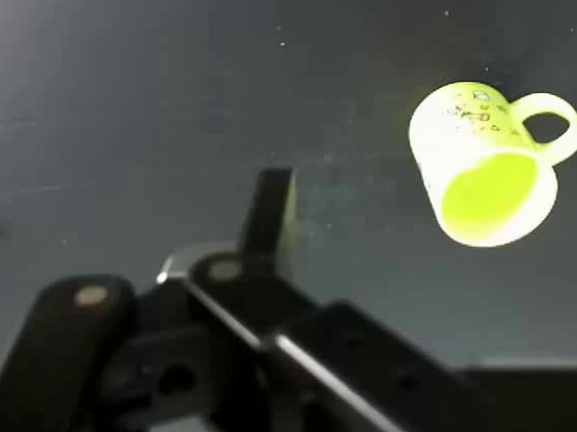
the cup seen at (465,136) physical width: 10.5 cm.
